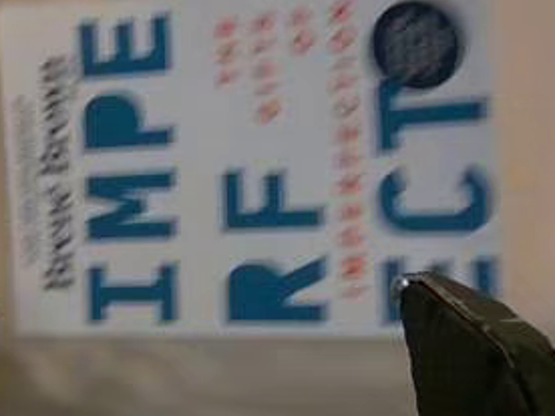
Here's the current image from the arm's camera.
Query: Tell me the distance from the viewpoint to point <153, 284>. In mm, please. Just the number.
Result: 348
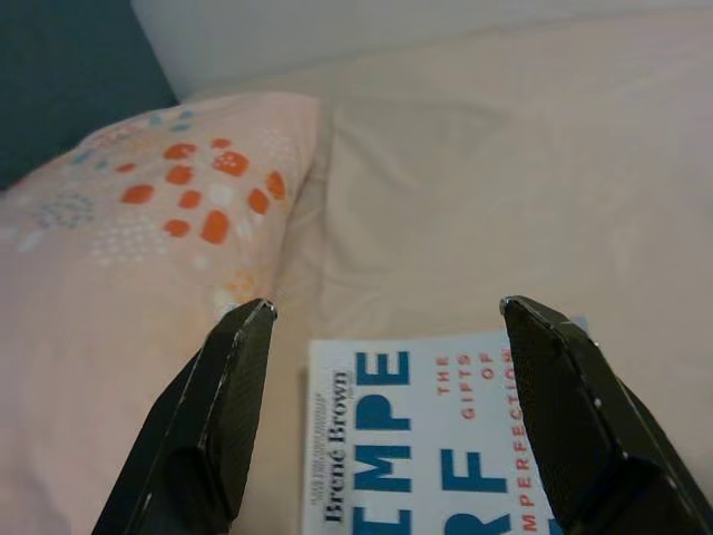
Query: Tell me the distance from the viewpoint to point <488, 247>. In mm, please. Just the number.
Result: 439
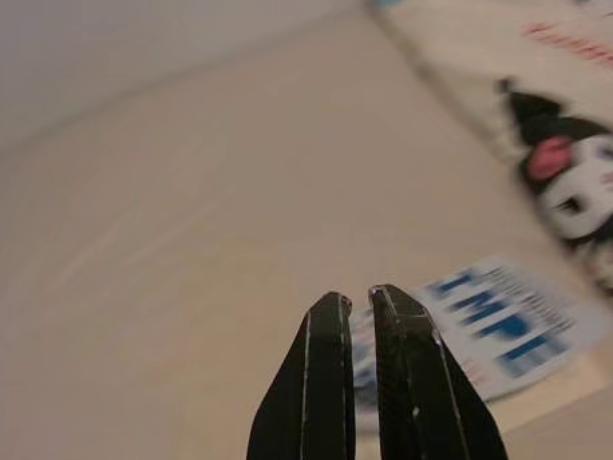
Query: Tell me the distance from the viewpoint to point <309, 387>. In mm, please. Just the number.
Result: 77
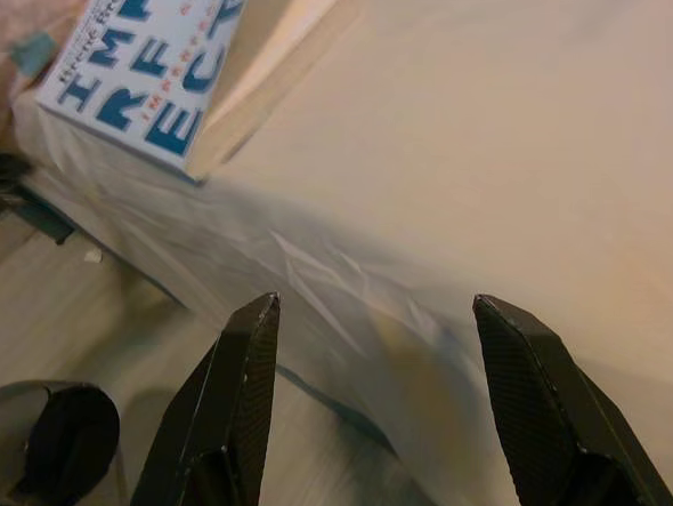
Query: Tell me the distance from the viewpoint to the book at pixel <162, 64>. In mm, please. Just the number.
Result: 267
